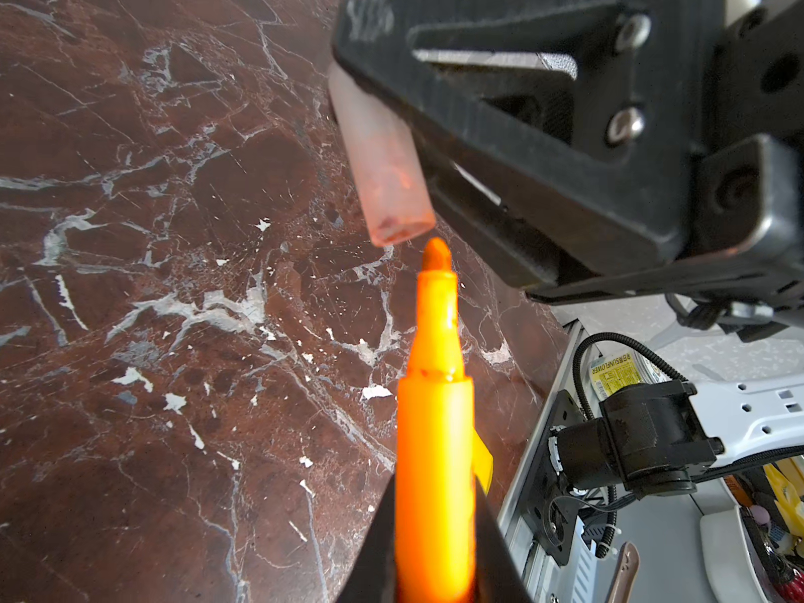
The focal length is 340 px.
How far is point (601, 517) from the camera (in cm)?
38.9
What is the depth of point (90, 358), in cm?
17.2
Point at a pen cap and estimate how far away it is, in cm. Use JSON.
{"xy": [381, 151], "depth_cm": 7.4}
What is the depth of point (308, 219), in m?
0.313
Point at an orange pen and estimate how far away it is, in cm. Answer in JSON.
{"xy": [433, 417], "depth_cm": 5.8}
